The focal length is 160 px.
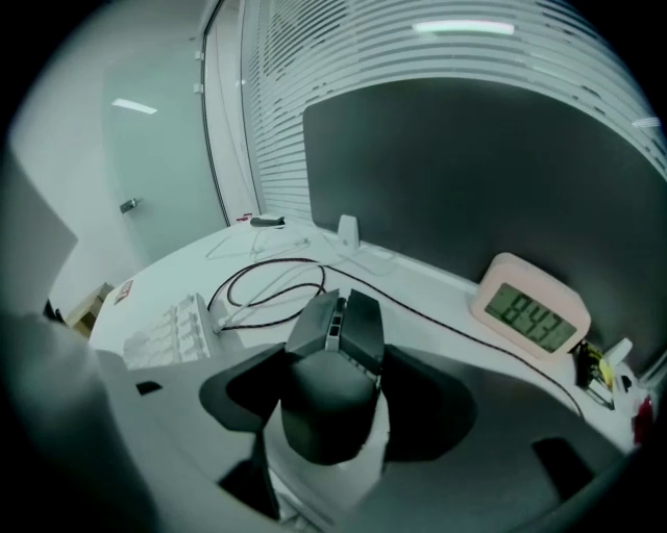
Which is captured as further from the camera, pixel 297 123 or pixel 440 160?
pixel 297 123

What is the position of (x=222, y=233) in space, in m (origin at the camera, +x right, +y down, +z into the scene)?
(-0.344, -0.102, 0.418)

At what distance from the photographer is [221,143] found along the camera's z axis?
3.283 ft

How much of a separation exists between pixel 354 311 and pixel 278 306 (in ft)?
0.360

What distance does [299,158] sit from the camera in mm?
341

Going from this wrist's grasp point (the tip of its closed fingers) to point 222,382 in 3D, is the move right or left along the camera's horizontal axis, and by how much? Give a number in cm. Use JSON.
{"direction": "left", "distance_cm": 4.3}

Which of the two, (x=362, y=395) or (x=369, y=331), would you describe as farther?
(x=369, y=331)

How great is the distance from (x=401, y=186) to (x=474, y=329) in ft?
0.646

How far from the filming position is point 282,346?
0.314 ft

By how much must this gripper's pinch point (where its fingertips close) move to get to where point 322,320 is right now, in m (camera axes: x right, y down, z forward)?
(-0.002, -0.015, 0.003)

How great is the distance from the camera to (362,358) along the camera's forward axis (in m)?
0.091

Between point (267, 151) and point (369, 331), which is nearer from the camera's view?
point (369, 331)

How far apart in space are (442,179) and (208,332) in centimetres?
30.4

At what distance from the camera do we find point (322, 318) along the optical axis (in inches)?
4.37

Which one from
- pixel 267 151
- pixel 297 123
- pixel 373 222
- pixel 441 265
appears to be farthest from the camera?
pixel 267 151

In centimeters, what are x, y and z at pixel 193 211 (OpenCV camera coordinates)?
(-120.8, -47.2, 103.7)

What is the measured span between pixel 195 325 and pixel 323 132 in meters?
0.318

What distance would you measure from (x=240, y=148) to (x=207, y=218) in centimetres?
77.9

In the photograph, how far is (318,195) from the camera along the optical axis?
293mm

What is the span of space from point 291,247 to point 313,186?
129 millimetres

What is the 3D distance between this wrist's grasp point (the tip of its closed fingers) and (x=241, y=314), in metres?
0.127

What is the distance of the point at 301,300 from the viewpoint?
7.60 inches

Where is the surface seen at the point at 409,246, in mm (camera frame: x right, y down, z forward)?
(111, -31, 220)

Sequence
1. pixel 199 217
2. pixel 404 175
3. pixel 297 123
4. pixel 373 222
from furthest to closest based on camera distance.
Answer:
1. pixel 199 217
2. pixel 297 123
3. pixel 373 222
4. pixel 404 175

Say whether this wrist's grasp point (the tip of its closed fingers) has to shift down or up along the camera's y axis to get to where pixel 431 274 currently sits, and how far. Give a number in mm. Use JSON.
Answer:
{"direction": "up", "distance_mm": 42}

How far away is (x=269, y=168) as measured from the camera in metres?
0.440

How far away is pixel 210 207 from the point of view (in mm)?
1098
